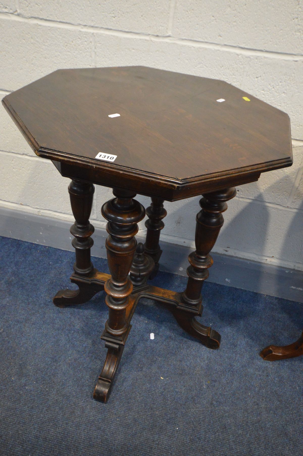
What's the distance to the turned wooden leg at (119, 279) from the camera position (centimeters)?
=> 124 cm
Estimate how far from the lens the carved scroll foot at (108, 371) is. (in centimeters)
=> 138 cm
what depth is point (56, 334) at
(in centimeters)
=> 153 cm
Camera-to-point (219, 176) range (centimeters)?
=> 101 cm
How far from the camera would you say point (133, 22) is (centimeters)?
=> 145 cm
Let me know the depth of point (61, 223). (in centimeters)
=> 184 cm
